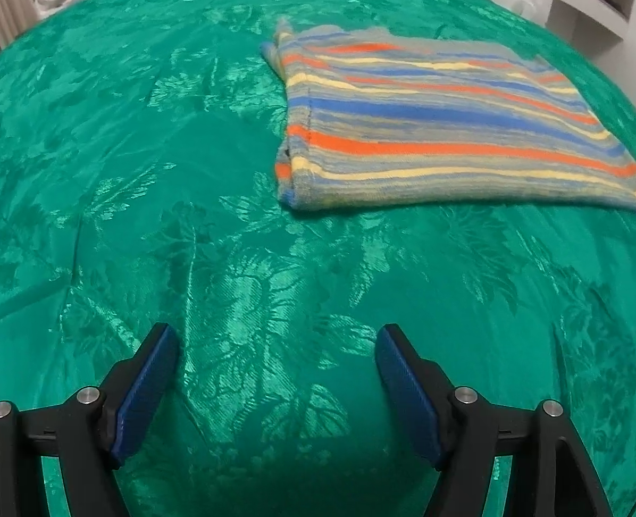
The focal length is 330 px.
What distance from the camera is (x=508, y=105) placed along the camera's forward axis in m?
0.235

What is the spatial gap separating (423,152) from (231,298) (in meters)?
0.134

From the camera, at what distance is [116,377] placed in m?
0.075

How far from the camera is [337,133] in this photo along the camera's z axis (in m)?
0.176

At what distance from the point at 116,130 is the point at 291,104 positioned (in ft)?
0.417

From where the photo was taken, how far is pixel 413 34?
31.8 centimetres

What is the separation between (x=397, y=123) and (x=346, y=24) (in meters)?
0.232

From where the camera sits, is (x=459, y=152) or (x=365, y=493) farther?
(x=459, y=152)

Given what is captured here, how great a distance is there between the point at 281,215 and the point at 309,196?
16mm

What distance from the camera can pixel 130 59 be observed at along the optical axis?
0.259 metres

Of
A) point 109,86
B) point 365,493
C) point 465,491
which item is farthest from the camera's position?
point 109,86

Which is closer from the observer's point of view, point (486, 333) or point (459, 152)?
point (486, 333)

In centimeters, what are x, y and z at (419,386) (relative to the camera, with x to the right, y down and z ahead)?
(2.9, 3.5, 8.3)

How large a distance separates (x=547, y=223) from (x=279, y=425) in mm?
186

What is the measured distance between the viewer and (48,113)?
208mm

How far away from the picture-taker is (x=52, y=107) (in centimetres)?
21.3

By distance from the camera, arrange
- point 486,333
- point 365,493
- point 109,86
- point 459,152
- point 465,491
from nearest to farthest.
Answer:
point 465,491 < point 365,493 < point 486,333 < point 459,152 < point 109,86

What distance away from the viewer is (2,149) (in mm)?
181

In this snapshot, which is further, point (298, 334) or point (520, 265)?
point (520, 265)

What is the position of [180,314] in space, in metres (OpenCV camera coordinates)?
(-0.055, 0.023, 0.123)

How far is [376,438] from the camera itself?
106 millimetres

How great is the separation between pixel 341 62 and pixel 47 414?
11.62 inches

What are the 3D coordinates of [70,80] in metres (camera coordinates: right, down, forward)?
(-0.267, -0.197, 0.244)
